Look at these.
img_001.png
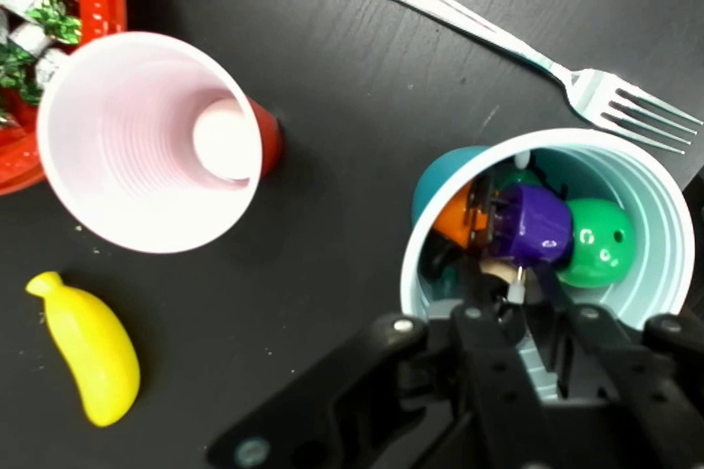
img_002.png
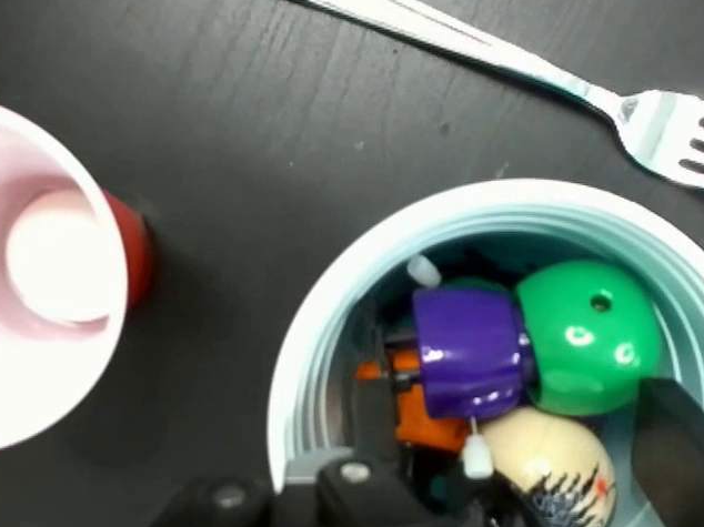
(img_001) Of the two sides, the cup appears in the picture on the left.
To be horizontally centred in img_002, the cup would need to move left.
